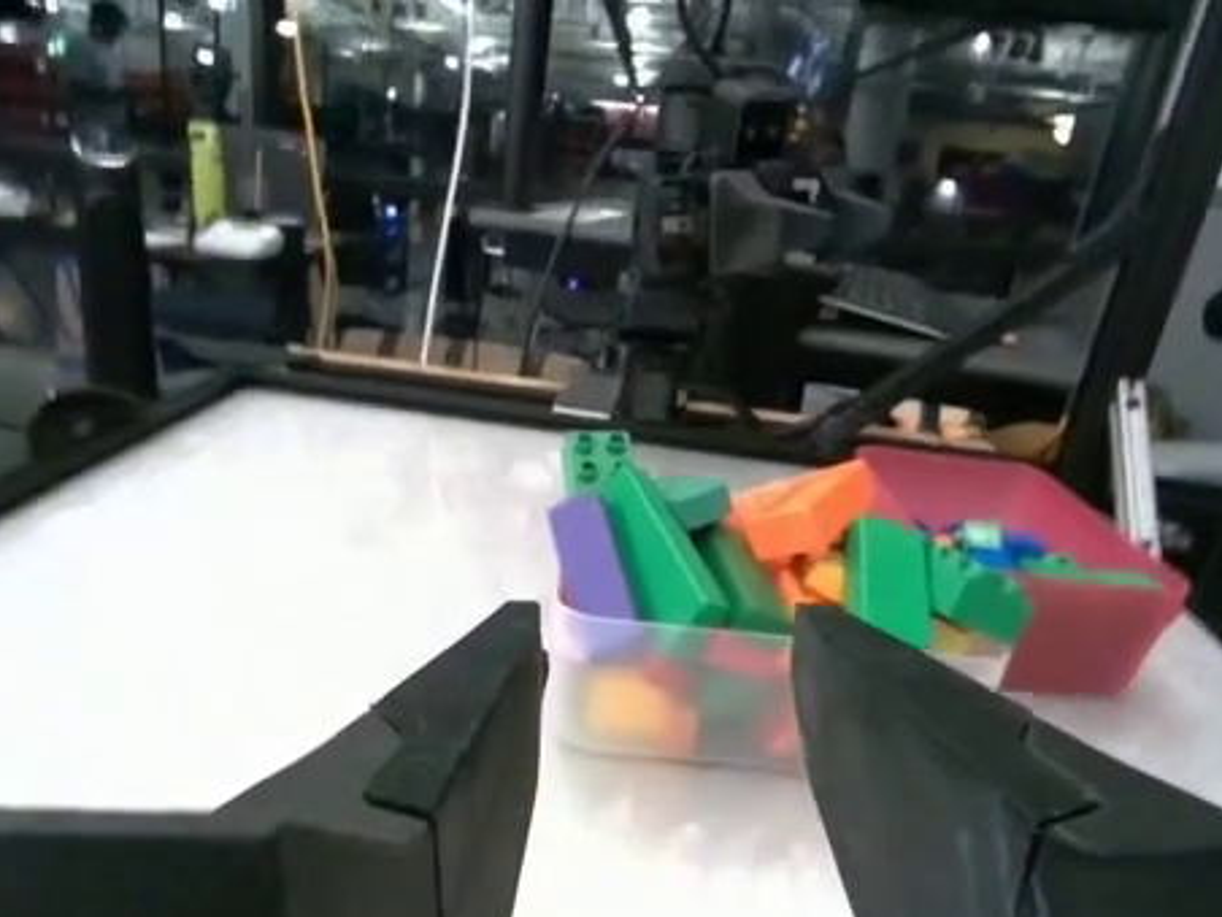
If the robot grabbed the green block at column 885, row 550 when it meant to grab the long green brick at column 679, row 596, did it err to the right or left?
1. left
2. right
2.
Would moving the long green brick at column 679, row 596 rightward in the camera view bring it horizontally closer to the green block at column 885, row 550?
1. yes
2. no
1.
